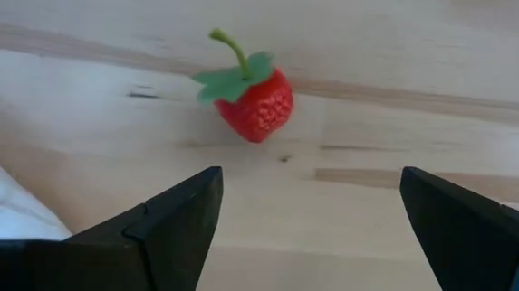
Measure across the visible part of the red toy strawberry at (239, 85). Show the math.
True size ≈ 3.5 cm
Edges: (218, 110), (269, 53)
Size in the image = √((269 - 218)² + (110 - 53)²) = 76 px
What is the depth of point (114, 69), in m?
0.134
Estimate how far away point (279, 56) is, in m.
0.140
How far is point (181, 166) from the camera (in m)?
0.148
